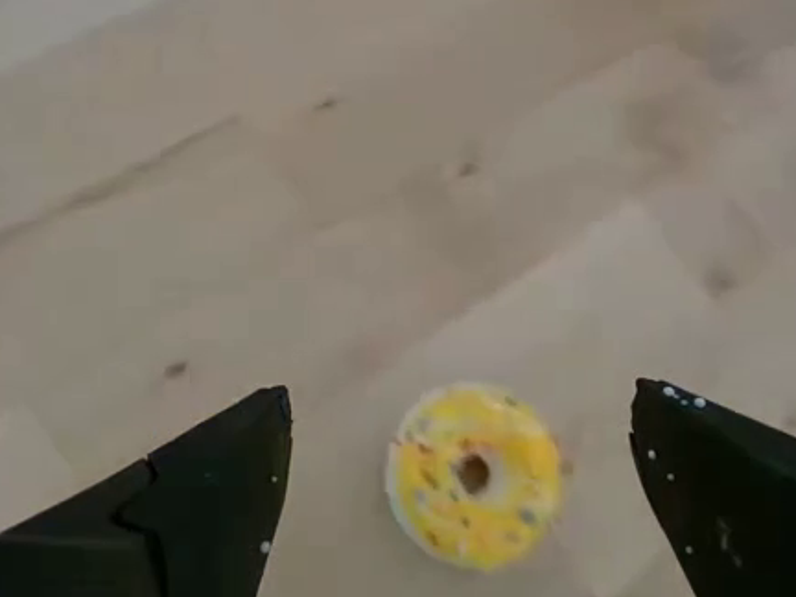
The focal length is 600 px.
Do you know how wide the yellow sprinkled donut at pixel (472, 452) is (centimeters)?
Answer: 5.0
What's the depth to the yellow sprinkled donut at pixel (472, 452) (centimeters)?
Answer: 16.9
